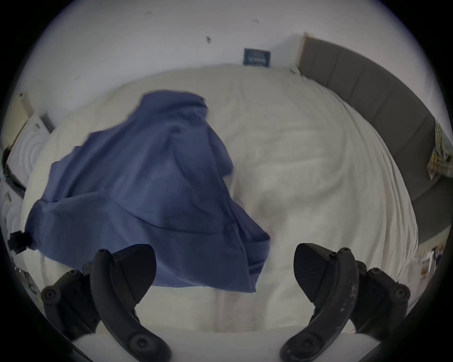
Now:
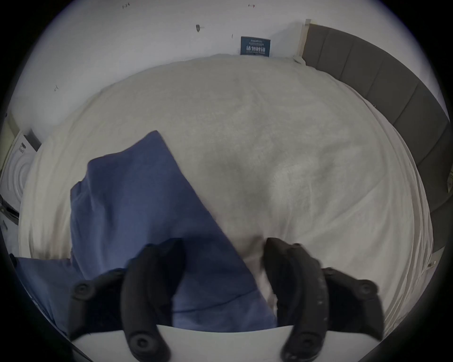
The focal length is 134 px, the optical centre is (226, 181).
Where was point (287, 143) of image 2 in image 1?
[249, 125]
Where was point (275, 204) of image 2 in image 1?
[232, 152]
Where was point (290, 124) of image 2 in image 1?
[256, 115]
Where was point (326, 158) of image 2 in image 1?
[276, 135]
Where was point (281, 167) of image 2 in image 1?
[241, 136]
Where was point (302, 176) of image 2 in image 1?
[253, 141]
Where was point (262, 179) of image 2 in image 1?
[227, 141]
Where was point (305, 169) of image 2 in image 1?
[256, 139]
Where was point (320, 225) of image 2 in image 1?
[259, 167]
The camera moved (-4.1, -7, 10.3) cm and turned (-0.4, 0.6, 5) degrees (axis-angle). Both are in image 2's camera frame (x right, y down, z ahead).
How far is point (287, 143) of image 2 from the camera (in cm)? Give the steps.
In image 1: (249, 125)
Lens distortion: too large to triangulate
Depth ≈ 14.6 cm
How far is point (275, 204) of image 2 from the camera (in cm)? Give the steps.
In image 1: (232, 152)
Lens distortion: small
With the camera's turn undone = (232, 152) rotated by (0.4, -0.6, -5) degrees = (228, 151)
Shift in y = 151 − 204 = -53 px
Pixels from centre = 151 − 181 = -30 px
Depth = (focal length × move down − pixels from centre × move ahead) ÷ shift = (134 × (-7) − (-30) × 10.3) ÷ (-53) = (-938 − (-309)) ÷ (-53) = -629 ÷ (-53) = 11.9 cm
